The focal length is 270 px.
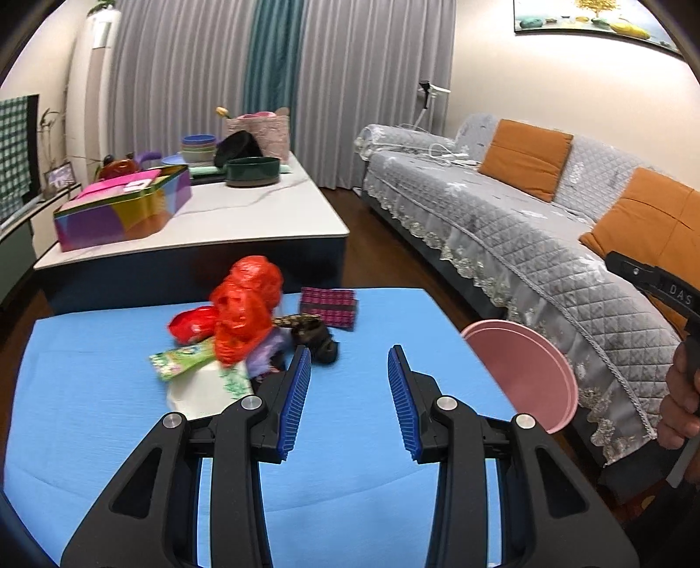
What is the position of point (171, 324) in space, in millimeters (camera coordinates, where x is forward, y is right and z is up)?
(284, -226, -50)

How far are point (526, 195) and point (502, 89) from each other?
1021mm

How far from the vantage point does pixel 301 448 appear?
0.699 ft

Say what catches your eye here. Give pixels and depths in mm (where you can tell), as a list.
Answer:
- crumpled red plastic bag (245, 302): 230 mm
- green wrapper (182, 358): 203 mm
- colourful box (123, 210)
- white-topped coffee table (263, 210): 432 mm
- grey quilted sofa (525, 227): 599 mm
- magenta patterned packet (330, 306): 359 mm

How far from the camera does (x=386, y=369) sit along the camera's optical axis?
12.02 inches

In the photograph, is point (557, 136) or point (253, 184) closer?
point (253, 184)

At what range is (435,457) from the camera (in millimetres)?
63

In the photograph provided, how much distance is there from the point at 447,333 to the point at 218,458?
1.180ft

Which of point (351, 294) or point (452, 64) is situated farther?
point (452, 64)

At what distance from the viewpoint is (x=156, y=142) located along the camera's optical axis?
1464 millimetres

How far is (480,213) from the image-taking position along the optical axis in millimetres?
758

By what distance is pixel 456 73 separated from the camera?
1.667 metres

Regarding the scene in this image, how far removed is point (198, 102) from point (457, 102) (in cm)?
208.1

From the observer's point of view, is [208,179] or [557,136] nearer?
[208,179]

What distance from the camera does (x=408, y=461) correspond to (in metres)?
0.209

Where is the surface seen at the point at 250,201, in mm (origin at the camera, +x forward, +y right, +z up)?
(472, -191, 160)

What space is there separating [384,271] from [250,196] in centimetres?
72.5

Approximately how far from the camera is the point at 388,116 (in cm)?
192.9
